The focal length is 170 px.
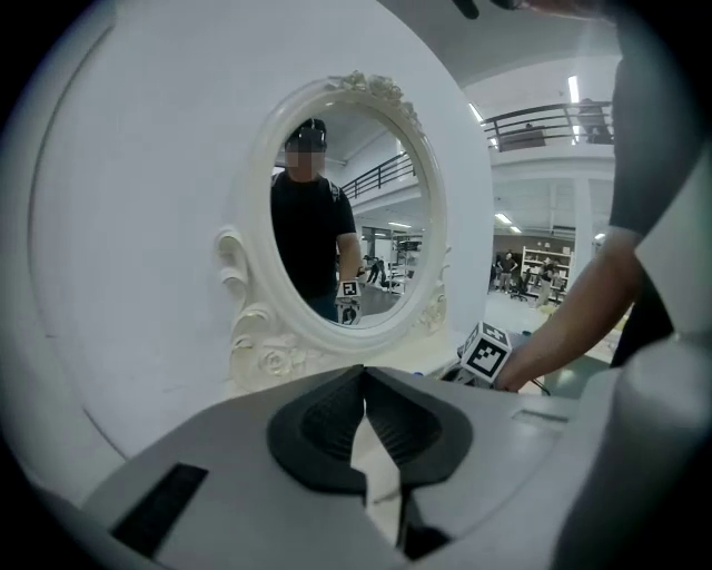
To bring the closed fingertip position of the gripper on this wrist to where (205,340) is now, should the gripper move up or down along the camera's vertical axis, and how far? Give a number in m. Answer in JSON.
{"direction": "down", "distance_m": 0.052}

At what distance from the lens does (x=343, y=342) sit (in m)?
0.358

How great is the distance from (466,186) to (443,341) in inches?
26.00

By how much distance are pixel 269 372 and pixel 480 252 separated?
1027 millimetres

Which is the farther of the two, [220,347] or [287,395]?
[220,347]

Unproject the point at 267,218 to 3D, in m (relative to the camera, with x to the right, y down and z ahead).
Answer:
(-0.144, -0.104, 0.236)

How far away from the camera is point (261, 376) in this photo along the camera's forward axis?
27.4cm

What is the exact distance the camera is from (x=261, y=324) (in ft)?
0.880

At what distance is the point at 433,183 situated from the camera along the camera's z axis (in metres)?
0.448

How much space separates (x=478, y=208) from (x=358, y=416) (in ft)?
3.276

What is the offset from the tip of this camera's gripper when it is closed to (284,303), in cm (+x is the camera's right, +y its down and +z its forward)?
(-13.7, -2.1, 16.5)

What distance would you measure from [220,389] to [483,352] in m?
0.515

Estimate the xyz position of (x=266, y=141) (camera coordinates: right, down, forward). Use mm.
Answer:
(-150, -233, 204)

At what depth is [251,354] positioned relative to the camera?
10.47 inches

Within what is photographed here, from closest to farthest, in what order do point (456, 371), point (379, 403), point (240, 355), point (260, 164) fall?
point (379, 403), point (260, 164), point (240, 355), point (456, 371)

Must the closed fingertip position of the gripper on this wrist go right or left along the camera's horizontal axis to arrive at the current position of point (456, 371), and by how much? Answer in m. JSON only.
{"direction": "right", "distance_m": 0.195}

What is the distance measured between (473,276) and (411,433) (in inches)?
35.92

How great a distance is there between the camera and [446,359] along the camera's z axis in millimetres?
442

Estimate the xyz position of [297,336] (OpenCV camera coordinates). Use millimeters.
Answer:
(-120, 102, 311)

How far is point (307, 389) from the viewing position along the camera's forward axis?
72 mm

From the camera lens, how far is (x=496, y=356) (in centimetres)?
21.9

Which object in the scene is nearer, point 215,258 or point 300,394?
point 300,394

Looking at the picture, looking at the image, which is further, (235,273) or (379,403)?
(235,273)

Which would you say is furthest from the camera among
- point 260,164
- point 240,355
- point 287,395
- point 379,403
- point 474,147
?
point 474,147

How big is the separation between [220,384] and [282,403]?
36.8 cm

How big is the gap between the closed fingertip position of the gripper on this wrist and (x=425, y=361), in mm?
417

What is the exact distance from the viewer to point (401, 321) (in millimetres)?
462
